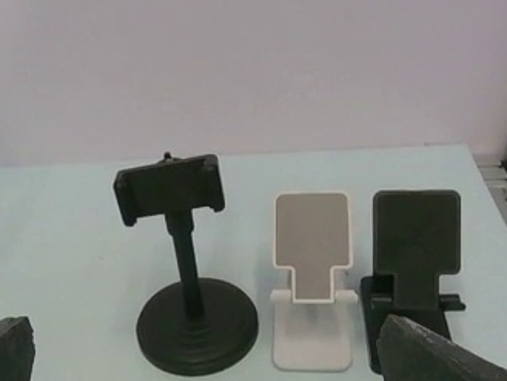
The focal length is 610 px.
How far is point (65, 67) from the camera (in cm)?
72.8
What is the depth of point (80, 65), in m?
0.72
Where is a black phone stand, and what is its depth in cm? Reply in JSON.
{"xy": [196, 326], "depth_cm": 54.0}
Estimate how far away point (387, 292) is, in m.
0.50
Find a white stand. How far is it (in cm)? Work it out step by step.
Position in the image: (313, 222)
Opposite edges: (314, 193), (314, 370)
Span in the image = 370 - 193 = 177 px
Actual span ≈ 14.8 cm
Distance from the camera = focal length × actual span / span in the image = 610 × 14.8 / 177 = 51.0 cm
